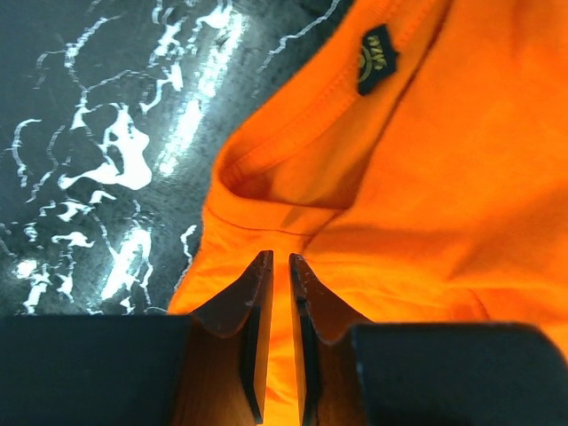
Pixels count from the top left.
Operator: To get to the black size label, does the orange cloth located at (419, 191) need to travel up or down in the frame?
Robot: Up
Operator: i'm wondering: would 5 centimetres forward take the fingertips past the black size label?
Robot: Yes
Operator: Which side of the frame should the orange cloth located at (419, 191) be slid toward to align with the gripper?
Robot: Left
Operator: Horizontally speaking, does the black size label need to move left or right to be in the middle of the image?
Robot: Left
